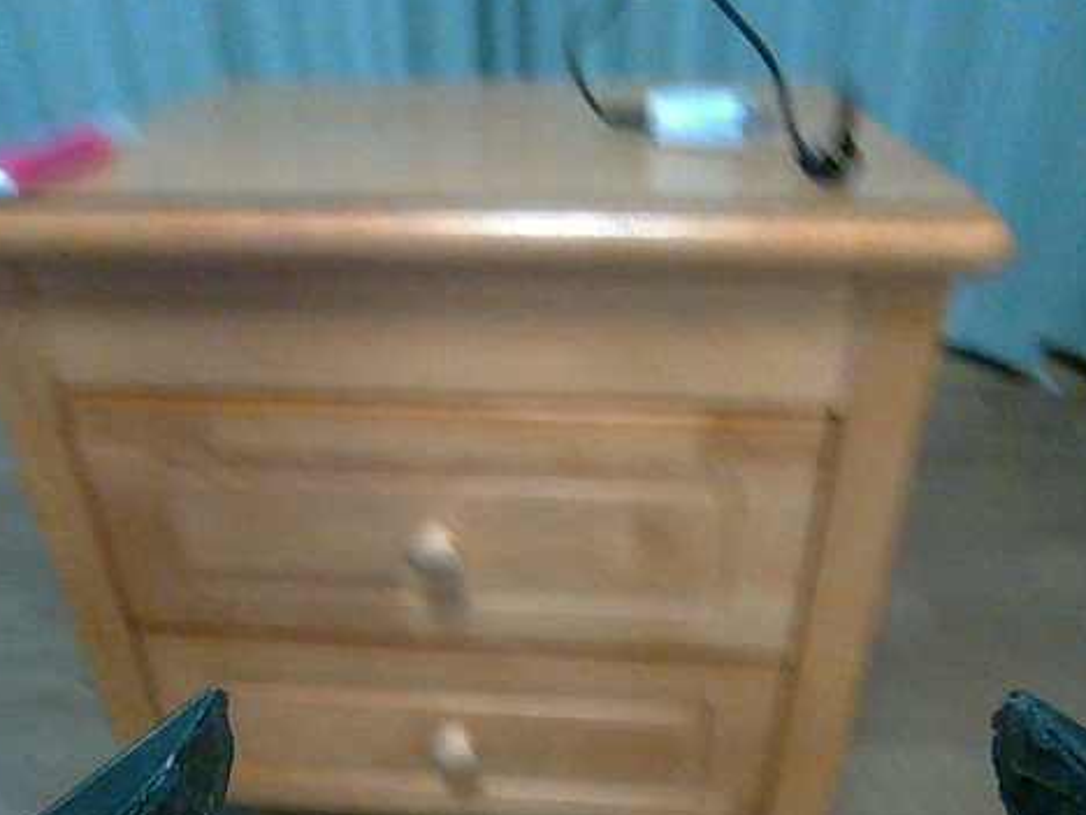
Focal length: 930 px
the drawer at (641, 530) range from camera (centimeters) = 47.2
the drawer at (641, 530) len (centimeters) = 37.6
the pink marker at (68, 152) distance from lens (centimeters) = 45.5
